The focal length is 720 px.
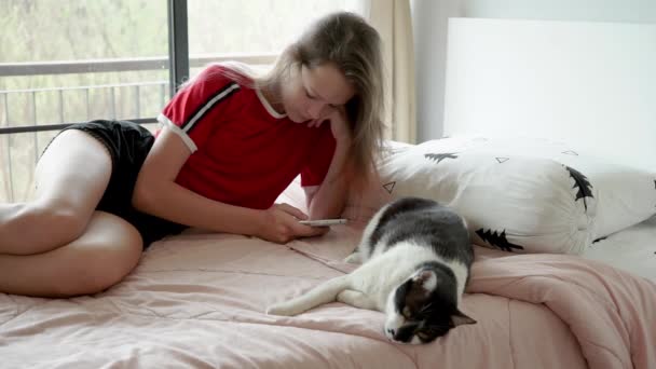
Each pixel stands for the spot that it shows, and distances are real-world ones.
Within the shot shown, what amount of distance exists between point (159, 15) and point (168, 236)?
145cm

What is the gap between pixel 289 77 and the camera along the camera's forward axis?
5.95 feet

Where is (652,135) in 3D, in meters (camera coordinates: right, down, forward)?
(0.89, -0.14, 1.97)

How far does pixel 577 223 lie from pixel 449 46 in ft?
3.93

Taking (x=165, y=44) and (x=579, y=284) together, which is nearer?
(x=579, y=284)

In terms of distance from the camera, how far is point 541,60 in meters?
2.27

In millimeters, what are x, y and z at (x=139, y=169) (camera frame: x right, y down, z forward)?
(-490, -38, 1860)

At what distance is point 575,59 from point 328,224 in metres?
0.92

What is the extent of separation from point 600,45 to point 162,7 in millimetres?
1775

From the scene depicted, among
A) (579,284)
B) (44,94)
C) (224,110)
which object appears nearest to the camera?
(579,284)

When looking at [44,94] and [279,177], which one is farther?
[44,94]

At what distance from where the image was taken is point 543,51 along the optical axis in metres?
2.26

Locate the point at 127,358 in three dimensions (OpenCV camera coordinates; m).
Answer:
(-0.33, 0.28, 1.16)

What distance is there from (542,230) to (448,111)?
3.79 ft

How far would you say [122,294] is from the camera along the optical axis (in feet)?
4.88

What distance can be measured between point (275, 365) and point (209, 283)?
1.25ft

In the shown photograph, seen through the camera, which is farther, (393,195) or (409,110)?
(409,110)

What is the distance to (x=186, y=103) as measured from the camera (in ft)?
5.95

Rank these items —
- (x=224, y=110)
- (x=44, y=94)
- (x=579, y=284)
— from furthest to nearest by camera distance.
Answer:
(x=44, y=94)
(x=224, y=110)
(x=579, y=284)

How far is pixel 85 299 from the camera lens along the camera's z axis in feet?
4.77

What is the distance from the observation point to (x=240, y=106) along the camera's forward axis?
1875mm

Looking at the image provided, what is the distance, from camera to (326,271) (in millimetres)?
1676

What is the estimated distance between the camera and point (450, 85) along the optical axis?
2.73 m
